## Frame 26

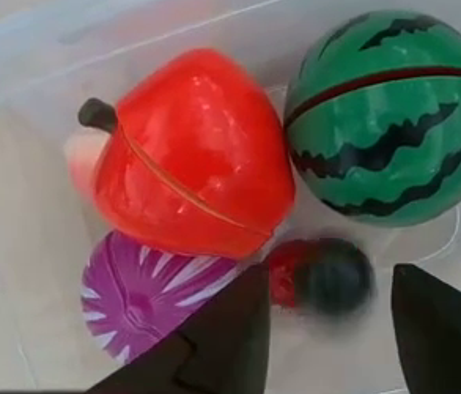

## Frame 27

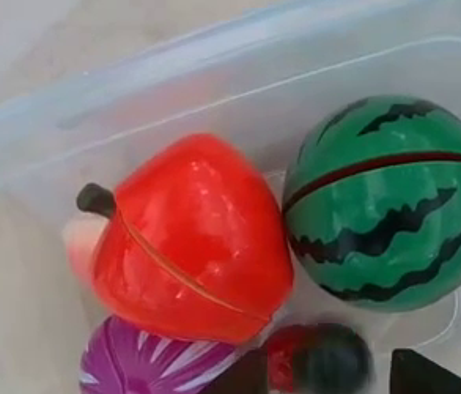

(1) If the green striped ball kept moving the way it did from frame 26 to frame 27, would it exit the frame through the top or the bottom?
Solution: The bottom
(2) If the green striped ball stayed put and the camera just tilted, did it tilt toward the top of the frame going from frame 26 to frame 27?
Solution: Yes
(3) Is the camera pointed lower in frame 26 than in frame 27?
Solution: Yes
